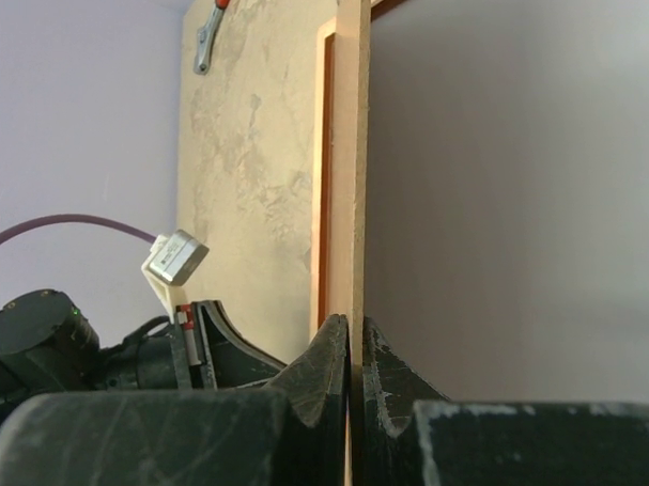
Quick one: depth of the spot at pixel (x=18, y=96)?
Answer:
~76.4 cm
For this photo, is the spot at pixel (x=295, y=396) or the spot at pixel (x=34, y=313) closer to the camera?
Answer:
the spot at pixel (x=295, y=396)
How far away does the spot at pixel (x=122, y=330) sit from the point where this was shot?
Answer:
~83.9 cm
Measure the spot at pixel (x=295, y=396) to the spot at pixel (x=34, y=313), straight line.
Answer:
~32.5 cm
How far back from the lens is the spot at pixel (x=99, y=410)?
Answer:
~3.4 cm
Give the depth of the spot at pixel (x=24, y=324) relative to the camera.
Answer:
~33.3 cm
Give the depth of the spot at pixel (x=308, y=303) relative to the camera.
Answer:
~44.1 cm
